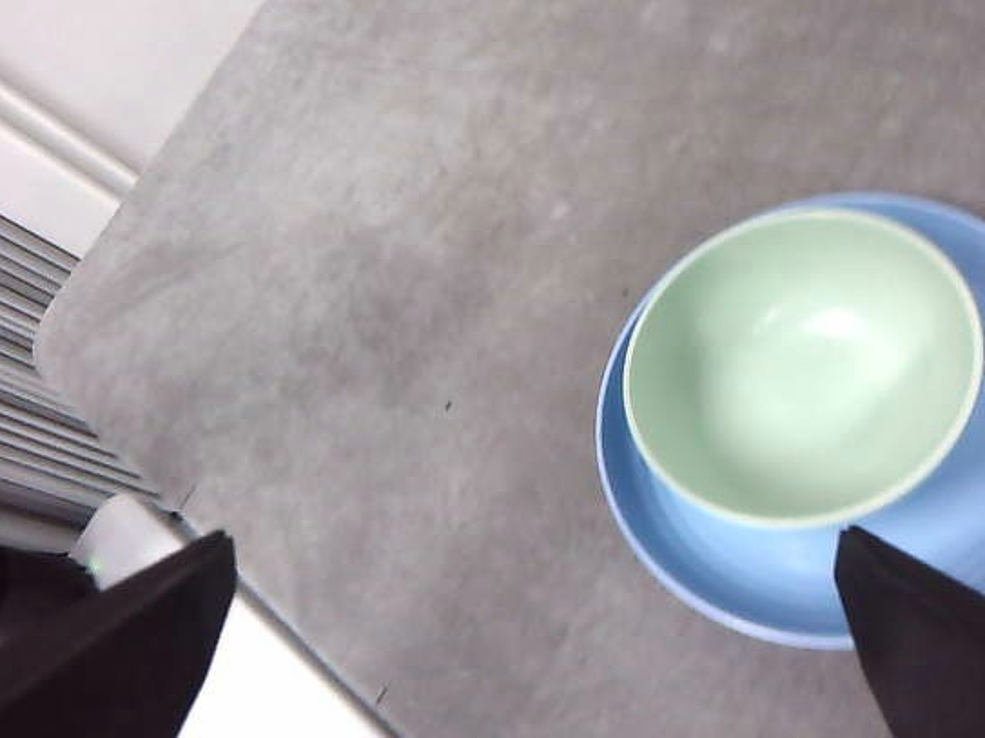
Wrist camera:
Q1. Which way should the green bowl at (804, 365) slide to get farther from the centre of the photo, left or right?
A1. right

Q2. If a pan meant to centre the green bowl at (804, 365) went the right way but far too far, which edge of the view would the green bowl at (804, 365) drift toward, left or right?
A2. left

